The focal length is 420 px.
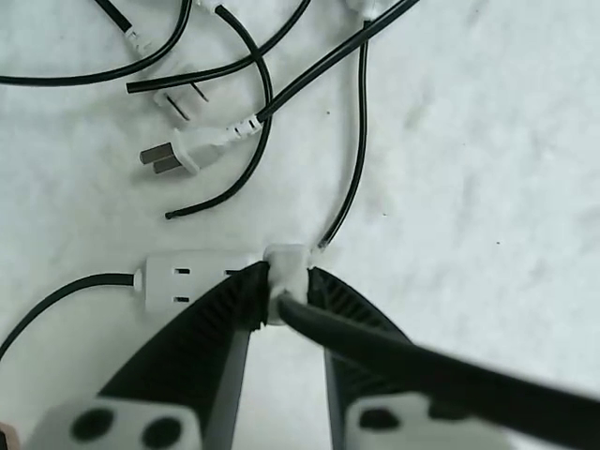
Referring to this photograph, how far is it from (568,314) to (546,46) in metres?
0.116

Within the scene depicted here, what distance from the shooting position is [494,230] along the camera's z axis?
18.6 centimetres

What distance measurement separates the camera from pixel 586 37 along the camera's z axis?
18.5cm

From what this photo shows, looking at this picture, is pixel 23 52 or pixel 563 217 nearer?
pixel 563 217

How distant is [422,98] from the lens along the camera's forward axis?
192 millimetres

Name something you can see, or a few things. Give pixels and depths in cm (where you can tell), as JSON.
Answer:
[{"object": "white socket block", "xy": [191, 281], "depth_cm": 19.8}, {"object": "white plug", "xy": [285, 259], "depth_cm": 13.6}, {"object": "black cord", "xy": [361, 121]}, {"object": "bench", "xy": [487, 187], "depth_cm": 18.7}, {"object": "loose plug", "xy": [182, 155], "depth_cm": 18.3}]

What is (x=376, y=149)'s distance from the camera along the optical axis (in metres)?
0.193

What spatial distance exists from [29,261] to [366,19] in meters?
0.194

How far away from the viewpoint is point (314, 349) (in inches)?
7.59

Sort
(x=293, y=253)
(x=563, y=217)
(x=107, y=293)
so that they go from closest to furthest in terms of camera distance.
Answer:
(x=293, y=253) → (x=563, y=217) → (x=107, y=293)

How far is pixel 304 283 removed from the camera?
13.0cm

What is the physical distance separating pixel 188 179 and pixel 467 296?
5.40 inches

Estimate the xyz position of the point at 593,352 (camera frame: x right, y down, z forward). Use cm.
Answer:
(12.6, 5.6, 17.9)

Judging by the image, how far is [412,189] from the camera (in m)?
0.191

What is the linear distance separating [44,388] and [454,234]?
8.09 inches

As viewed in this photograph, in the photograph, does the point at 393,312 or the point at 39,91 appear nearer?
the point at 393,312

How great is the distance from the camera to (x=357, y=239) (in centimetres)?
19.3

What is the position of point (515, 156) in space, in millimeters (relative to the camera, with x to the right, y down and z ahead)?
(96, -28, 187)
